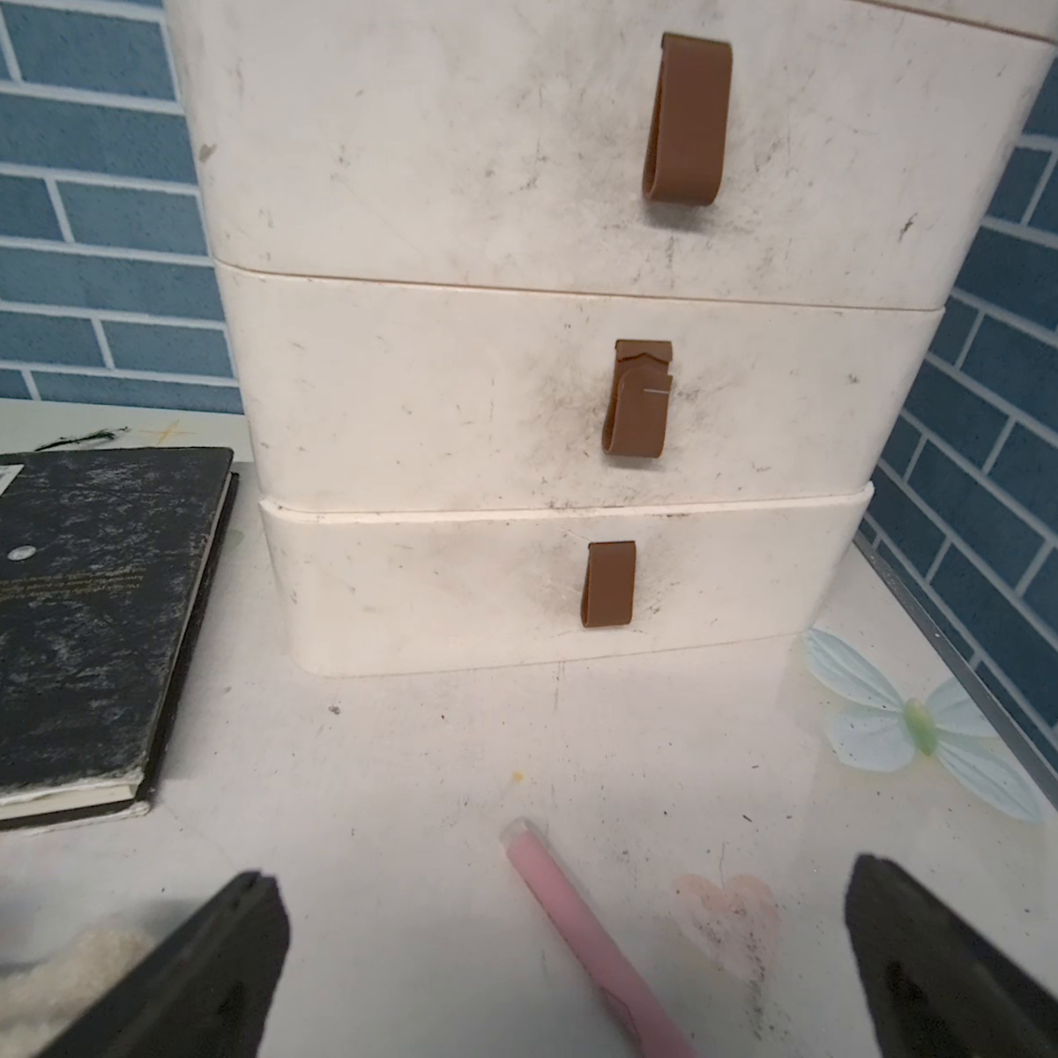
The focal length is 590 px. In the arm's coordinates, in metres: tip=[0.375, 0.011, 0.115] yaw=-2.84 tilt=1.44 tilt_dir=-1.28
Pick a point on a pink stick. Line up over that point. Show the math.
Pink stick: at (594, 943)
Where the gripper would land: below the picture
Gap right in the picture ≈ 0.022 m
Gap up in the picture ≈ 0.039 m
Picture right, in the arm's axes = (cos(yaw), sin(yaw)) = (cos(-2.84), sin(-2.84)) = (-0.955, -0.297)
Picture up, in the arm's axes = (-sin(yaw), cos(yaw)) = (0.297, -0.955)
Move = gap right * picture right + gap up * picture up = 0.022 * (-0.955, -0.297) + 0.039 * (0.297, -0.955) = (-0.009, -0.044) m
Target = tip + move = (0.375, 0.011) + (-0.009, -0.044) = (0.366, -0.033) m
Distance to move = sqrt((-0.009)^2 + (-0.044)^2) = 0.045 m
Lined up before moving (within 0.02 m)? 0.045 >= 0.02, so no
